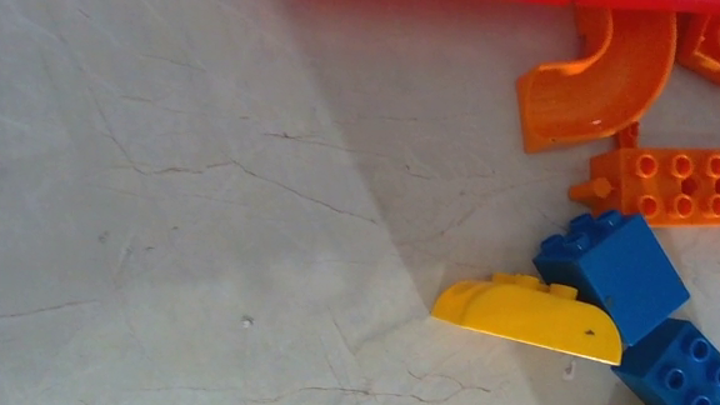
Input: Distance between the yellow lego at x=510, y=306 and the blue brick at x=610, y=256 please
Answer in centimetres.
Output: roughly 4.3 centimetres
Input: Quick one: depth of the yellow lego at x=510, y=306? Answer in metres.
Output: roughly 0.170 metres
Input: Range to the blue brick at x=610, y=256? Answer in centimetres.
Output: roughly 17.7 centimetres
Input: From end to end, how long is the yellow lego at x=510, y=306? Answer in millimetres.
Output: roughly 62 millimetres
